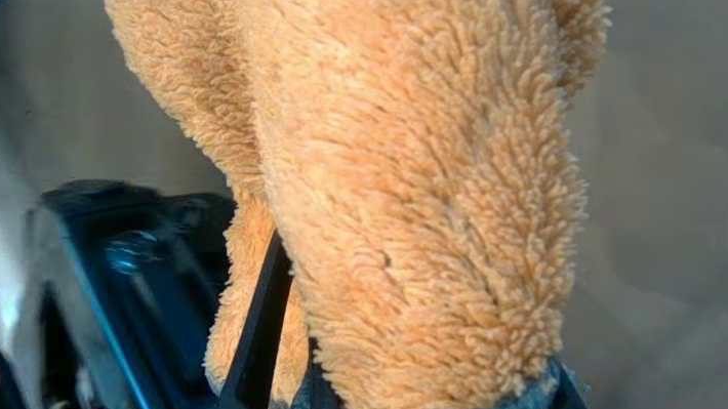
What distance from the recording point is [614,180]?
35.7 cm

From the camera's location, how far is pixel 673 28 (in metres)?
0.315

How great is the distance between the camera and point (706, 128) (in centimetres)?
31.4

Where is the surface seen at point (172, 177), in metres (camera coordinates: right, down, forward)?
(-0.256, -0.034, 0.870)

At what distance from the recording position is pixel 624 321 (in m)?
0.368

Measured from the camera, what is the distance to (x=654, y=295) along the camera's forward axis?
352mm

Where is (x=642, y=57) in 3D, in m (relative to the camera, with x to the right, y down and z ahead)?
(0.133, -0.070, 0.331)

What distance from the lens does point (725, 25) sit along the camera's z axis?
299mm

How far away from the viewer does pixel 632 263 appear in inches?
14.09

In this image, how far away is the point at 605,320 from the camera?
0.378m

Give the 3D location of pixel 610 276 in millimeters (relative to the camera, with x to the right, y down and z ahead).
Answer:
(134, 40, 371)

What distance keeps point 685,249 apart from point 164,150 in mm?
700

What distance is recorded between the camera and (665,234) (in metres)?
0.340

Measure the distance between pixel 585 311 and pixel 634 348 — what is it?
33 mm

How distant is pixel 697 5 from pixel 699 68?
0.027m

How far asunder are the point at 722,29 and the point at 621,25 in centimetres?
4.8

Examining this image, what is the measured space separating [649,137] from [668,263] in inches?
2.53
